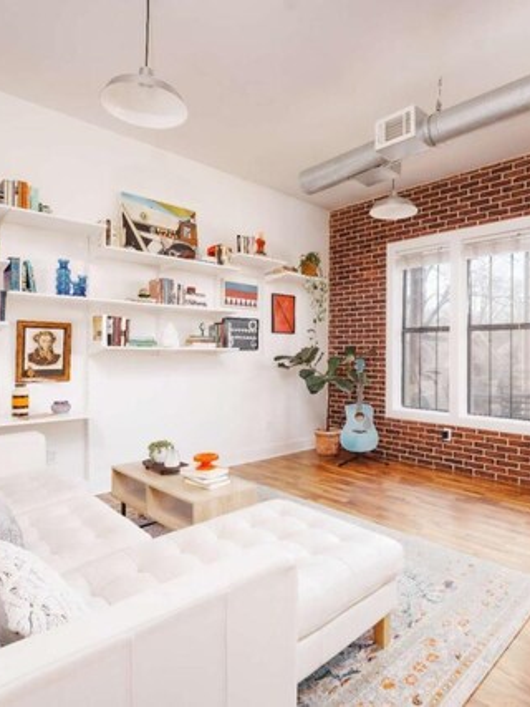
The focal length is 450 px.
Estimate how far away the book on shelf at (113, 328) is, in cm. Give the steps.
Edges: (92, 330), (130, 330)
True size ≈ 30.4 cm
Apparent size = 130 - 92 = 38 px
Distance from the camera = focal length · true size / apparent size = 450 · 30.4 / 38 = 360.0 cm
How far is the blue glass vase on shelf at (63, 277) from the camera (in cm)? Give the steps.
Edges: (64, 258), (63, 295)
True size ≈ 27.4 cm
Apparent size = √((64 - 63)² + (295 - 258)²) = 37 px
Distance from the camera = focal length · true size / apparent size = 450 · 27.4 / 37 = 333.2 cm
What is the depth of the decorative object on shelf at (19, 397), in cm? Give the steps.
Edges: (20, 382), (20, 416)
True size ≈ 24.0 cm
Apparent size = 416 - 382 = 34 px
Distance from the camera = focal length · true size / apparent size = 450 · 24.0 / 34 = 317.6 cm
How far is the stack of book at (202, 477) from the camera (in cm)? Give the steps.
Edges: (180, 476), (230, 477)
True size ≈ 28.6 cm
Apparent size = √((230 - 180)² + (477 - 476)²) = 50 px
Distance from the camera = focal length · true size / apparent size = 450 · 28.6 / 50 = 257.4 cm
